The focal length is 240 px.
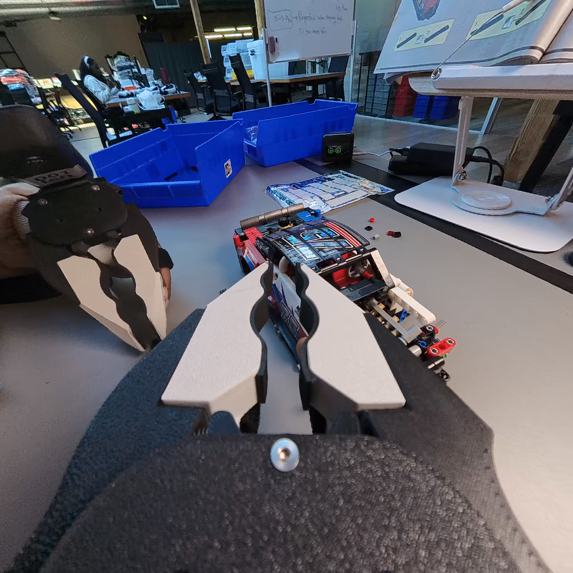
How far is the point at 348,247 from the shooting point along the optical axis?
20.6 centimetres

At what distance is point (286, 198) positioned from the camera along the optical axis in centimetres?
44.8

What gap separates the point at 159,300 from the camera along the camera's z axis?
223 mm

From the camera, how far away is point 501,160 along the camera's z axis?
7.626 feet

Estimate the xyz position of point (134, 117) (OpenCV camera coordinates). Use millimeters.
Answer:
(-1331, -1477, 2105)

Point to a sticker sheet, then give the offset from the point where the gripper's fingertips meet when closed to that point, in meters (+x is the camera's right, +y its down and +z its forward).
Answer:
(328,189), offset (0.081, -0.172, 0.308)

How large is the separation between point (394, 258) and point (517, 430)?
19.3cm

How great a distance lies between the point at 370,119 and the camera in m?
4.478

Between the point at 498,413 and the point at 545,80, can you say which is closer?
the point at 498,413

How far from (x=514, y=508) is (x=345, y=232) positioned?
8.17 inches

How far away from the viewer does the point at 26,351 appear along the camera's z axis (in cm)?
24.4

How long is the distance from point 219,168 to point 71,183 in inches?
12.94

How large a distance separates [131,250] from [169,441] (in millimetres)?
215

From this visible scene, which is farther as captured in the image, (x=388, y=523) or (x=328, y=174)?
(x=328, y=174)

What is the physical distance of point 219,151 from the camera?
0.486m

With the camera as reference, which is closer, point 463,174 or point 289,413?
point 289,413

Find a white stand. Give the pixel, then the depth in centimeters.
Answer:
(483, 204), 35.7 centimeters

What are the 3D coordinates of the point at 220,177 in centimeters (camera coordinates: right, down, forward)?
(-14.0, -23.0, 50.8)

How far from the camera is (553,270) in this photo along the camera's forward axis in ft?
0.855
